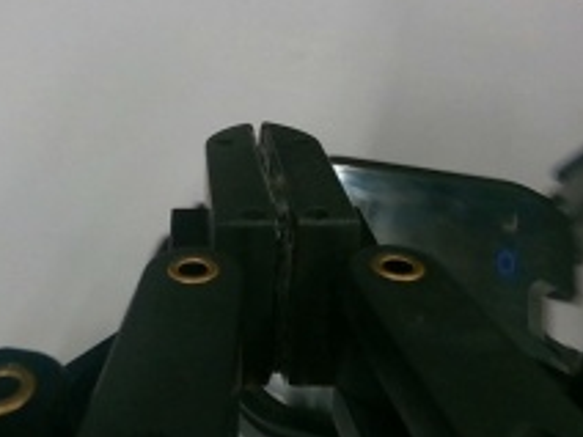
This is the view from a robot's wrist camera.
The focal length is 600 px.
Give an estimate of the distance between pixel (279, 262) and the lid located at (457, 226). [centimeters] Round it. My estimate is 7 cm.
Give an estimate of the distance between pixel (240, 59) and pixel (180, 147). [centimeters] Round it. My estimate is 7 cm.
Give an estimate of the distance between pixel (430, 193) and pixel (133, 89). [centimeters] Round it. My estimate is 18 cm.
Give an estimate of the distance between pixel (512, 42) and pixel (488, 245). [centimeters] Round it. My estimate is 26 cm.
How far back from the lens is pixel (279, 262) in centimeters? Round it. Pixel (279, 262) sits about 9 cm away.
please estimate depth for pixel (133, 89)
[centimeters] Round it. Roughly 28 cm from the viewpoint.
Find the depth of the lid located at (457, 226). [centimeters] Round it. Looks like 14 cm.
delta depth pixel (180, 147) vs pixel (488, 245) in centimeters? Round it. It's 12 cm farther away.
